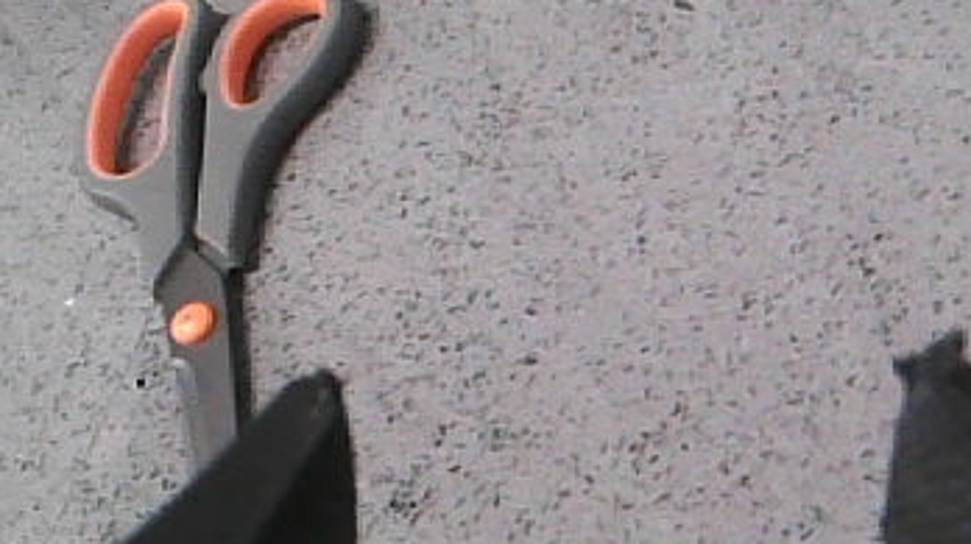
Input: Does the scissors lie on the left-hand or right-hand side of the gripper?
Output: Left.
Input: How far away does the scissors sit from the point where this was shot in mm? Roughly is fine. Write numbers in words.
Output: Three hundred forty-one millimetres.
